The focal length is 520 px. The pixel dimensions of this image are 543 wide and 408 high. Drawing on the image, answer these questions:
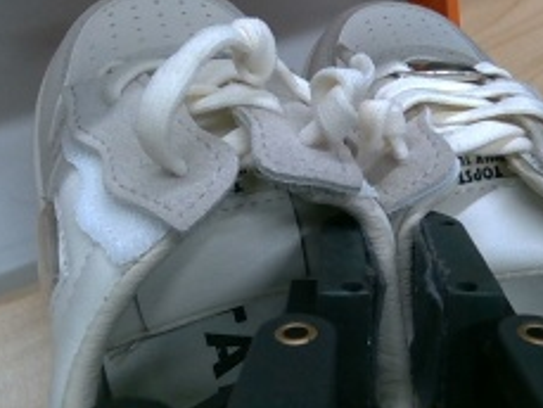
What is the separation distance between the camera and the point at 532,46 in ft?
0.875

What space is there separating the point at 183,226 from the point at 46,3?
0.224 metres

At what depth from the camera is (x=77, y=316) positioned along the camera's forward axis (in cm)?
8.9

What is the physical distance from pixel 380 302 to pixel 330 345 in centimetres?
2.4

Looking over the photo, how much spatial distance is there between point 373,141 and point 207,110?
0.104 feet

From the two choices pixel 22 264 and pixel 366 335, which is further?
pixel 22 264

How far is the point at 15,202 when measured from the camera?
203mm

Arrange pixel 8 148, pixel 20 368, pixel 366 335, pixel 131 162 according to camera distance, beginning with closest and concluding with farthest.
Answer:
pixel 366 335 → pixel 131 162 → pixel 20 368 → pixel 8 148

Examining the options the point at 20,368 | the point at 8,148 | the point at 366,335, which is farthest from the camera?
the point at 8,148

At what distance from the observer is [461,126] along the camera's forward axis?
10.0 centimetres

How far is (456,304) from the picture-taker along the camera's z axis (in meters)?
0.072

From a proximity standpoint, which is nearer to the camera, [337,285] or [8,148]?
[337,285]

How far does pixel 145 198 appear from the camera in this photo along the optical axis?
0.089 meters

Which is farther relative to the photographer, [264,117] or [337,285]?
[264,117]

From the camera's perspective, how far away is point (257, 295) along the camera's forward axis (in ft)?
0.316

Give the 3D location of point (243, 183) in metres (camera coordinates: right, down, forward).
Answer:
(-0.005, -0.004, 0.097)

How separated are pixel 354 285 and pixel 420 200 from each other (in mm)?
26

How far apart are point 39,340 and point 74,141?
10.7cm

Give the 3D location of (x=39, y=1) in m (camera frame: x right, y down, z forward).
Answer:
(-0.109, -0.097, 0.265)

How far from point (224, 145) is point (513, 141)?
0.184 ft

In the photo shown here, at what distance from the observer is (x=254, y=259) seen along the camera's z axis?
0.095m

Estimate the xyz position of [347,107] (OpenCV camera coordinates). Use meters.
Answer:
(0.014, -0.018, 0.095)

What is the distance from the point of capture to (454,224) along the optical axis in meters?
0.091
